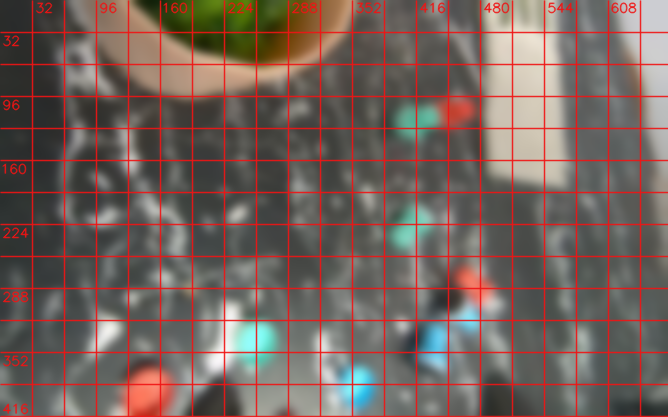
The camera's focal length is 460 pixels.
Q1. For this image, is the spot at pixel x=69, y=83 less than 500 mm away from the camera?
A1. Yep

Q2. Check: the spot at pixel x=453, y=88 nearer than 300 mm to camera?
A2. Nope

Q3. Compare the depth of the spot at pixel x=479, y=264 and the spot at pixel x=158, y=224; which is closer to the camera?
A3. The spot at pixel x=158, y=224

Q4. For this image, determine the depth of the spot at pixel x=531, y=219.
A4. About 485 mm

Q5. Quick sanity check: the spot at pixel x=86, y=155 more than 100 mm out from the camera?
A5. Yep

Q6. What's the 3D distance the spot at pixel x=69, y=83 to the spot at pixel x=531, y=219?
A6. About 430 mm

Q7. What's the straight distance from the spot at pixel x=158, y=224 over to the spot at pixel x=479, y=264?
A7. About 289 mm

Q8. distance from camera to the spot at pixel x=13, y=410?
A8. About 260 mm

